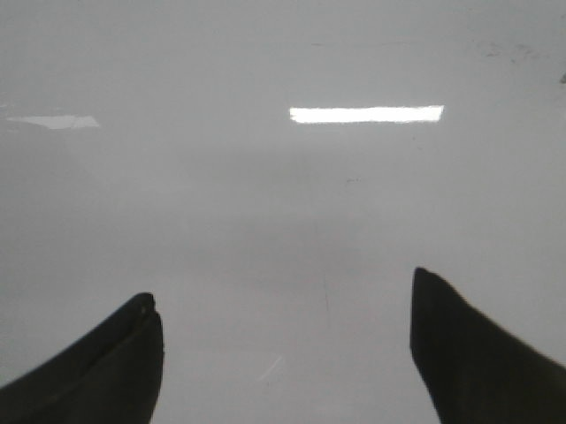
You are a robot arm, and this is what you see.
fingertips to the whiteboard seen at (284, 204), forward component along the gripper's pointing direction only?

0.22 meters

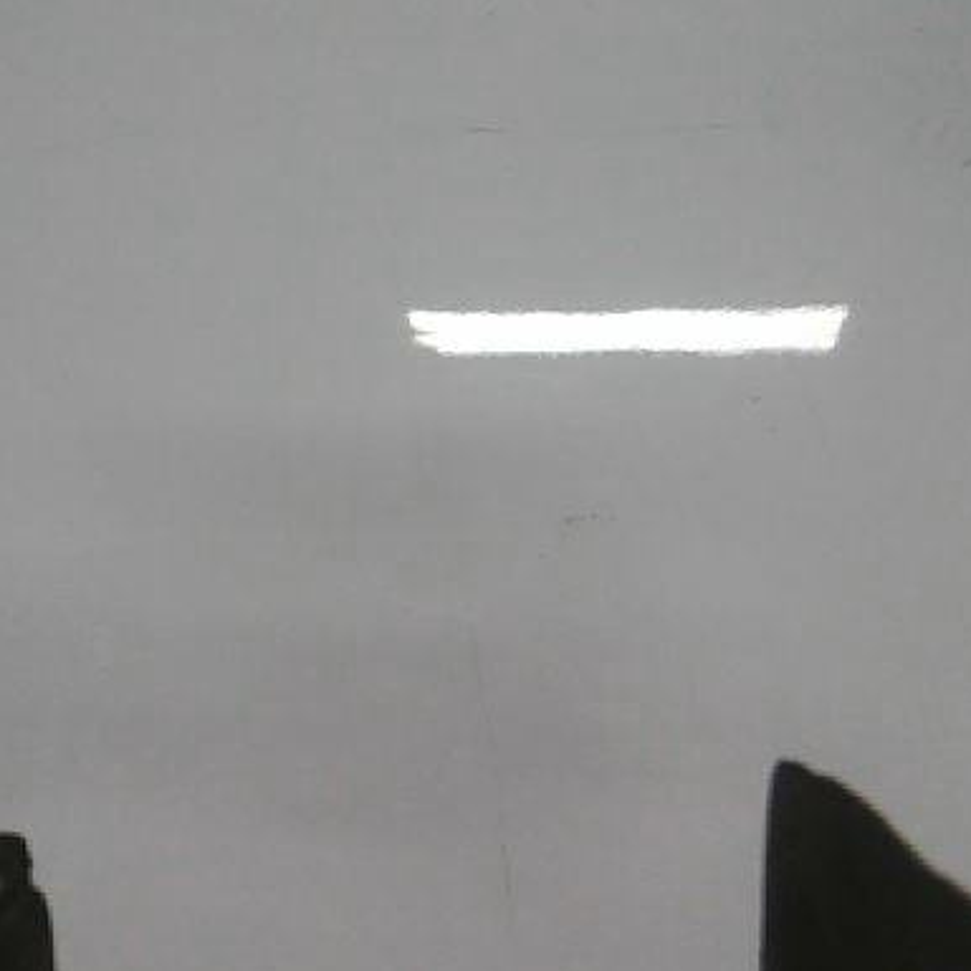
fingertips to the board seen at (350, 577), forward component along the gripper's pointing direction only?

0.22 meters

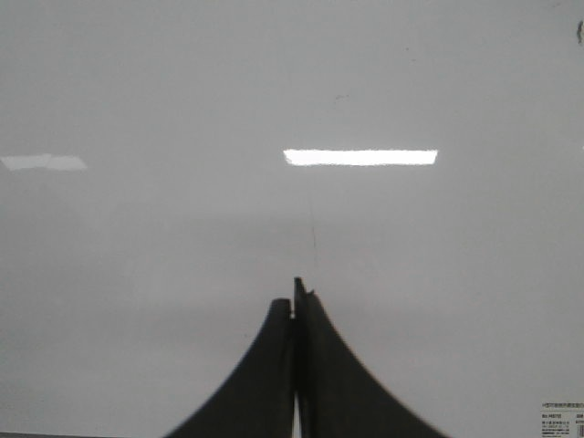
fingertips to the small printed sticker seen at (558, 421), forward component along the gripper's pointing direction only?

0.15 meters

